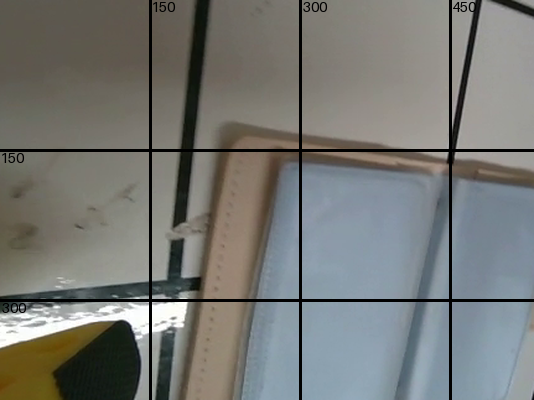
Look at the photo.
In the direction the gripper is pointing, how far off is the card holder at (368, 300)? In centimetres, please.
I'd say 5.5 centimetres.
